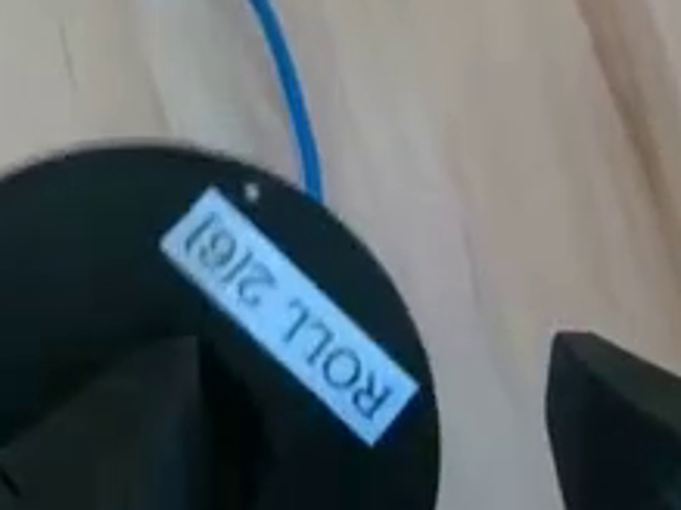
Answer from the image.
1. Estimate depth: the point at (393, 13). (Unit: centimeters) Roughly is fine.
15 centimeters
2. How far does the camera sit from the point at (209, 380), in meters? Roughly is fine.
0.10 meters
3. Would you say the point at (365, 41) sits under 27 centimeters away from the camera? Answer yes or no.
Yes
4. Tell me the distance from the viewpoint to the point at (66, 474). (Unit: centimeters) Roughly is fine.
7 centimeters
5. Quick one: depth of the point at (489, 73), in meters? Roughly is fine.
0.15 meters
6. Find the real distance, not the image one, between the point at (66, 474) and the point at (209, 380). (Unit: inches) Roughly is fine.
1 inch
